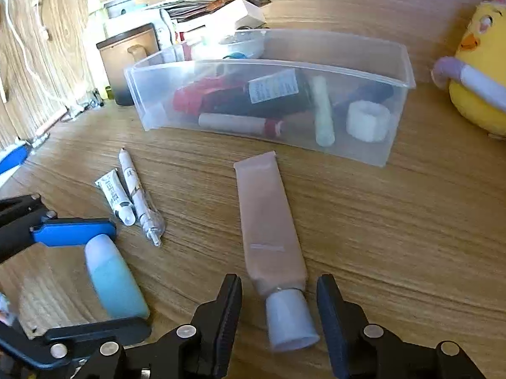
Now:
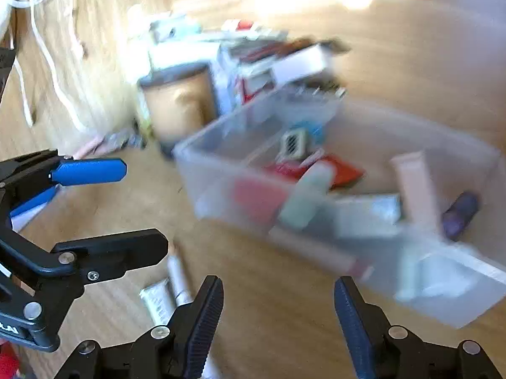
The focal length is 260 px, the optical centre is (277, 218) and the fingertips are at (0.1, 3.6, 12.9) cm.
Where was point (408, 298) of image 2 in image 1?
[328, 144]
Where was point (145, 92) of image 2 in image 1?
[100, 51]
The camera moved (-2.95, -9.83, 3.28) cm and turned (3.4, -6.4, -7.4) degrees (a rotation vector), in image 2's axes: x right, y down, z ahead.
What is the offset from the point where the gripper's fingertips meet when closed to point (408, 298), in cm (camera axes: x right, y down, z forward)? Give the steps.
In image 1: (328, 144)
Lens distortion: too large to triangulate
Estimated depth: about 16.0 cm
Right of the camera: about 9.2 cm
Down from the camera: about 5.6 cm
From the fingertips = (right, down, depth) - fingertips = (9.2, 5.6, 16.0) - (0.1, 3.6, 12.9) = (9.1, 2.0, 3.1) cm
Between the fingers? no
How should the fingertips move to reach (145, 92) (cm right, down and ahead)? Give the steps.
In image 1: (100, 51)
Lens distortion: too large to triangulate
Estimated depth: about 24.3 cm
Right of the camera: about -15.0 cm
Down from the camera: about -14.3 cm
From the fingertips = (right, down, depth) - fingertips = (-15.0, -14.3, 24.3) - (0.1, 3.6, 12.9) = (-15.1, -17.9, 11.4) cm
Between the fingers? no
